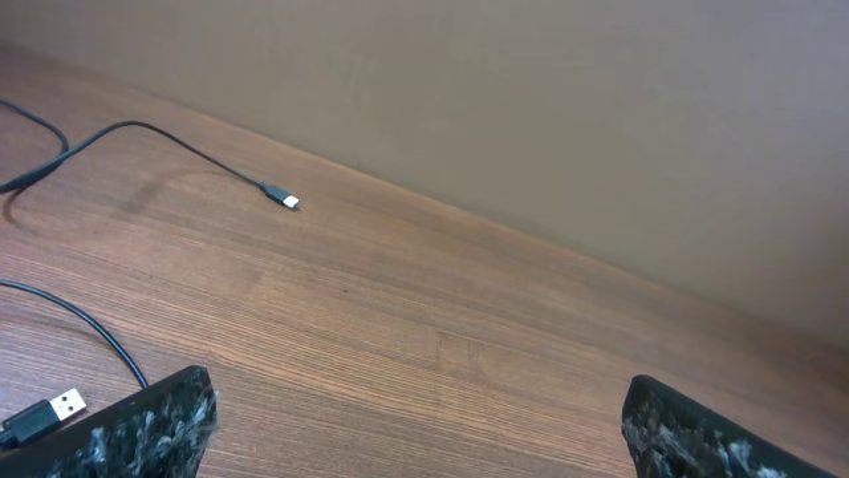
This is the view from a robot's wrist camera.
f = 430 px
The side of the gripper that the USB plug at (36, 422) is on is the left.
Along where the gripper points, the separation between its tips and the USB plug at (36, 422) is 0.08 m.
